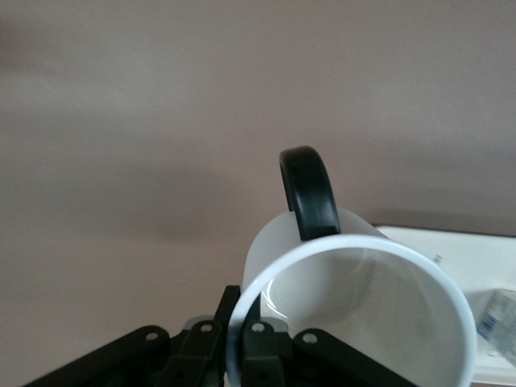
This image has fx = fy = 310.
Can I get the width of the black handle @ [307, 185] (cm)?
Approximately 1.7 centimetres.
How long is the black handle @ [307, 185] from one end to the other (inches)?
I'd say 1.4 inches.
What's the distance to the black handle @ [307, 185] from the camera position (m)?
It's about 0.117 metres away.
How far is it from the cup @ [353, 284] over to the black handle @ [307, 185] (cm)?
It's about 9.6 centimetres.
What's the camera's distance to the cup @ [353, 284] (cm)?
Its depth is about 18.5 centimetres.
